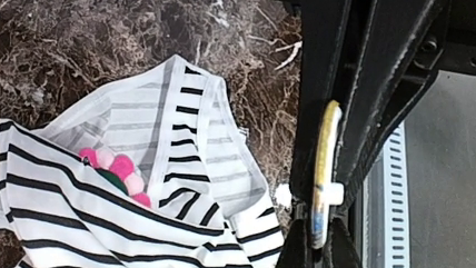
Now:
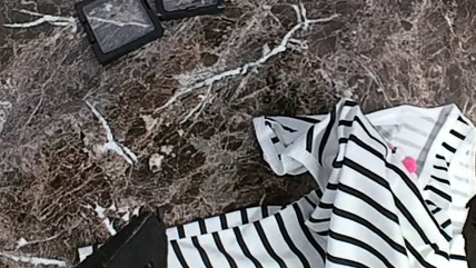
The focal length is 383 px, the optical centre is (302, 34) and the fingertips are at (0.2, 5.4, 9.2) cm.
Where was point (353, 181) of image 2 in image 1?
[37, 230]
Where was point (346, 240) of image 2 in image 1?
out of view
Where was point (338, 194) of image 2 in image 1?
[30, 252]
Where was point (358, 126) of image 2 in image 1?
[15, 156]
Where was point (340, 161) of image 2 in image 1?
[9, 213]
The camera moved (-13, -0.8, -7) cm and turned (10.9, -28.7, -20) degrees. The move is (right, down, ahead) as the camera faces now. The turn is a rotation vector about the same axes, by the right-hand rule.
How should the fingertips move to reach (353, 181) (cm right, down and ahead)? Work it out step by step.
Same point in image 1: (37, 230)
Lens distortion: too large to triangulate
Estimated depth ≈ 26.6 cm
Right of the camera ≈ 3.8 cm
Down from the camera ≈ 10.8 cm
From the fingertips = (right, down, depth) - fingertips = (3.8, 10.8, 26.6) - (0.2, 5.4, 9.2) = (3.6, 5.4, 17.4) cm
Between the fingers? no
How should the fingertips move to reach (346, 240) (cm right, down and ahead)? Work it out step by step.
Same point in image 1: out of view, so can't triangulate
Estimated depth ≈ 25.8 cm
Right of the camera ≈ 3.3 cm
Down from the camera ≈ 15.5 cm
From the fingertips = (right, down, depth) - fingertips = (3.3, 15.5, 25.8) - (0.2, 5.4, 9.2) = (3.1, 10.1, 16.6) cm
Between the fingers? no
